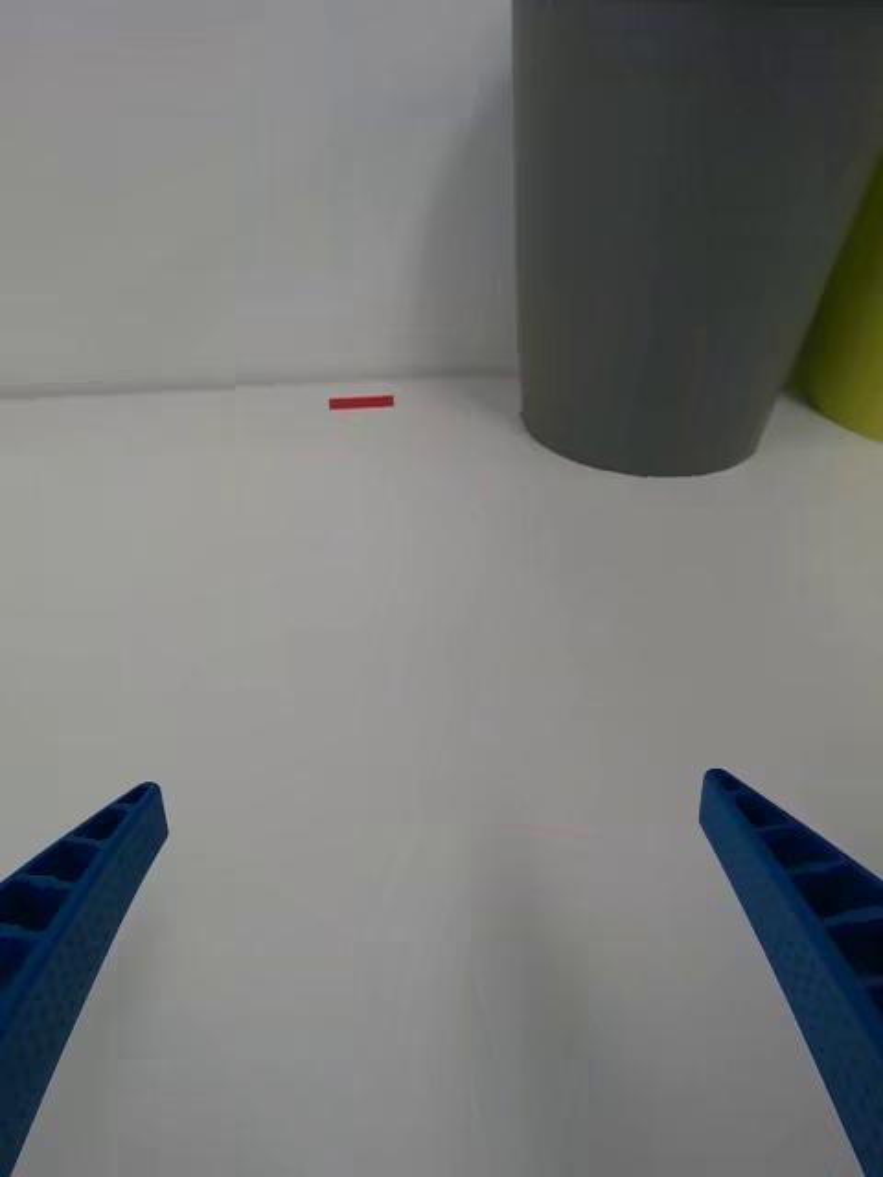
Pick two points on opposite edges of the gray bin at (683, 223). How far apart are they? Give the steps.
Actual size ≈ 16.9 cm
Edge pixels: (516, 238), (843, 238)
Size in pixels = 843 − 516 = 327 px
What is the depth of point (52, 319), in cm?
48.5
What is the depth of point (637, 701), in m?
0.277
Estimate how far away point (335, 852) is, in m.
0.225
